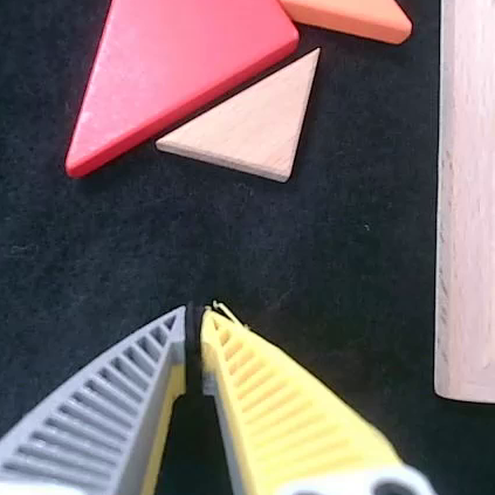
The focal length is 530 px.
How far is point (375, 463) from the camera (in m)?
0.082
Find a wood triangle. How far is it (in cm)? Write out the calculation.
Pixel: (252, 126)
Endpoints: (236, 95), (285, 180)
Span in pixels = √((285 − 236)² + (180 − 95)²) = 98 px
Real span ≈ 2.4 cm
Distance = focal length × real span ÷ span in pixels = 530 × 2.4 ÷ 98 = 13.0 cm
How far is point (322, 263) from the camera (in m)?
0.135
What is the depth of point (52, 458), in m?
0.084
